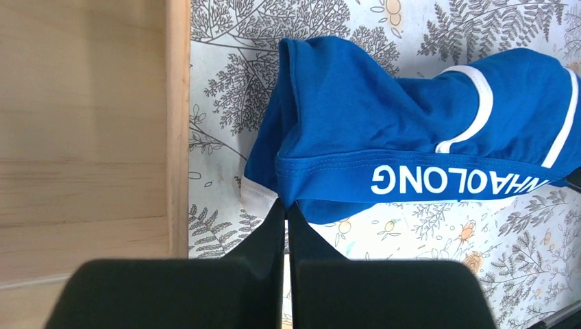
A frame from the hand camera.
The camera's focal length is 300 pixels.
Between the point at 427,184 and the point at 318,241, which is further from where the shot was taken?
The point at 427,184.
Distance of the point at 508,90 from the lens?
16.9cm.
distance camera the point at 140,287
3.2cm.
How far off is the point at 474,132 from the point at 172,174?
16.7cm.
